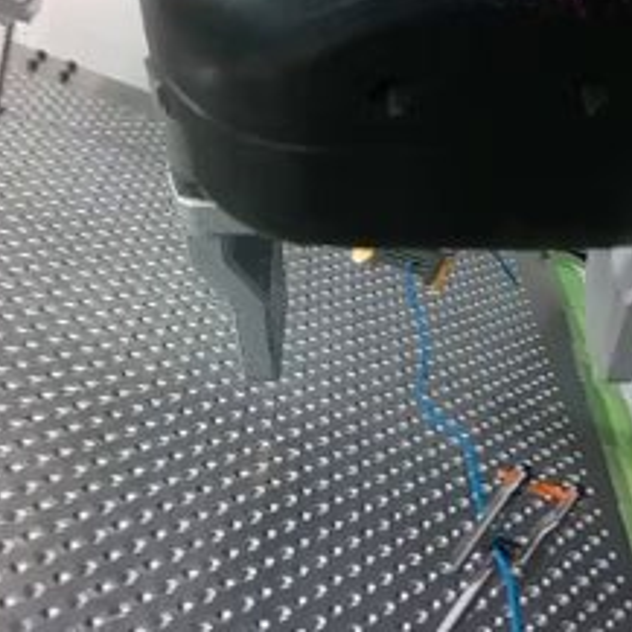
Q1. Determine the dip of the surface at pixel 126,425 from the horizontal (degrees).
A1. 0

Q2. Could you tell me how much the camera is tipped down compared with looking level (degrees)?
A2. 32

